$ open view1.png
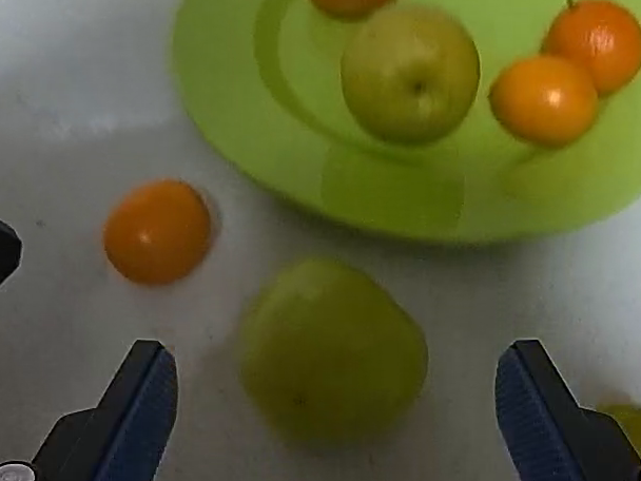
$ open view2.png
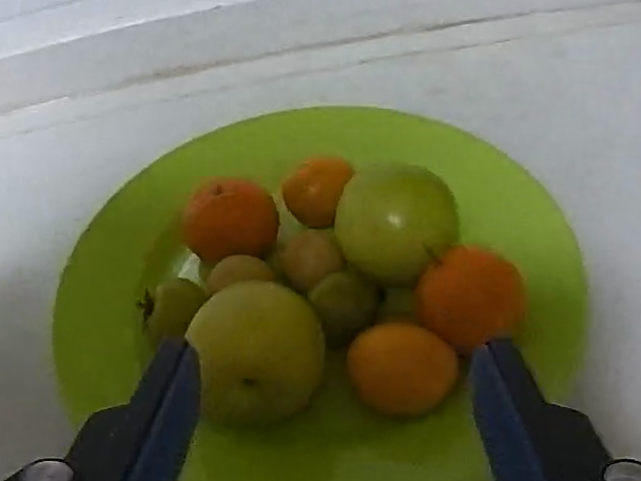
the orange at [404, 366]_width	37 mm
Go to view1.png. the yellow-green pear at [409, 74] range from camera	209 mm
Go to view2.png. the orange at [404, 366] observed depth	210 mm
